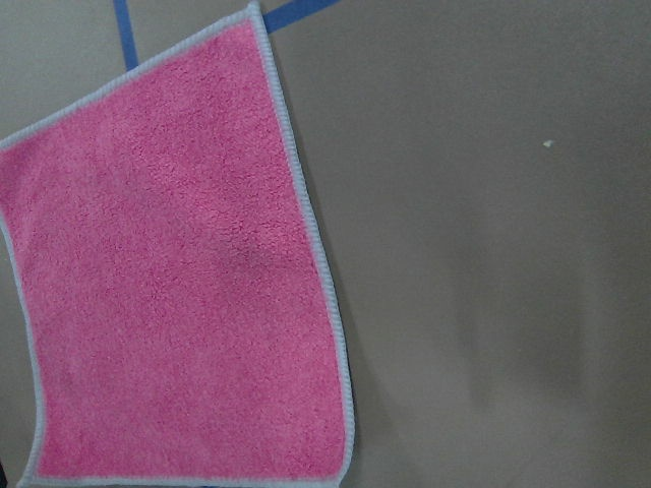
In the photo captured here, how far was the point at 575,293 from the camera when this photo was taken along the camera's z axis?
7.20 inches

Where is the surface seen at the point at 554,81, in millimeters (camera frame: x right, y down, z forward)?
(88, -62, 181)

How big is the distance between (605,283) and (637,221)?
25mm

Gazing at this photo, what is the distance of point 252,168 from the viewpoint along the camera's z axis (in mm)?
241

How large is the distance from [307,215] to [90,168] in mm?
153

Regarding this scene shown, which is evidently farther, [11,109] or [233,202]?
[11,109]

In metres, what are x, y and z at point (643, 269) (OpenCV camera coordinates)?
(0.117, 0.010, 0.173)

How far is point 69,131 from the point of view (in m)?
0.298

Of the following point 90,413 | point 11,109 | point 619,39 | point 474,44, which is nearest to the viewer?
point 619,39

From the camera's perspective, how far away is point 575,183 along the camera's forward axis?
0.591 ft

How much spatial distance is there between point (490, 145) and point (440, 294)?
0.217ft

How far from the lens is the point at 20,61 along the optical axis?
320mm

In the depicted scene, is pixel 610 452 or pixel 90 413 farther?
pixel 90 413

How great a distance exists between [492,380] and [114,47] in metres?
0.276

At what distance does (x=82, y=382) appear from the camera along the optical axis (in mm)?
309

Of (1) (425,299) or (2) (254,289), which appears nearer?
(1) (425,299)

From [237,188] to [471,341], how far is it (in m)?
0.138

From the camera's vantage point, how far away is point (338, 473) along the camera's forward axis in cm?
23.1

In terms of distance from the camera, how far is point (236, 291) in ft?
0.824

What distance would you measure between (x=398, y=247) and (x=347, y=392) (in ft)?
0.248

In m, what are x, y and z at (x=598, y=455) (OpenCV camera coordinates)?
(0.107, 0.084, 0.183)

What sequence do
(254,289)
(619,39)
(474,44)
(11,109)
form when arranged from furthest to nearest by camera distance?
(11,109) → (254,289) → (474,44) → (619,39)

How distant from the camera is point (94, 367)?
304 millimetres
